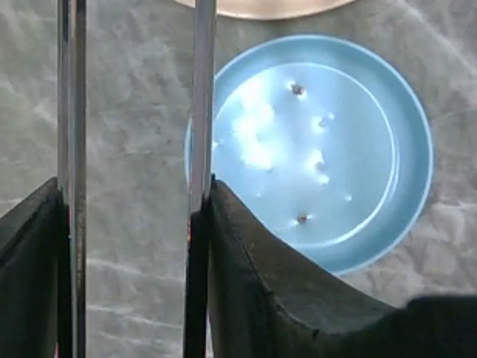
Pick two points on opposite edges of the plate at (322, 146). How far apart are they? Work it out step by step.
Physical size ≈ 11.0 cm
Edge pixels: (238, 56), (409, 227)
Size in pixels = √((409 − 238)² + (227 − 56)²) = 242 px
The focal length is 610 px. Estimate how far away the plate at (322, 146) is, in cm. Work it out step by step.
Depth = focal length × physical size / size in pixels = 610 × 11.0 / 242 = 27.7 cm
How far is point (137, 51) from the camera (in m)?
0.312
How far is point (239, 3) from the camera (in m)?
0.288
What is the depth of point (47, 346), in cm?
12.0
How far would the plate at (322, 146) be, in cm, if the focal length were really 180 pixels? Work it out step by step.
Depth = focal length × physical size / size in pixels = 180 × 11.0 / 242 = 8.2 cm
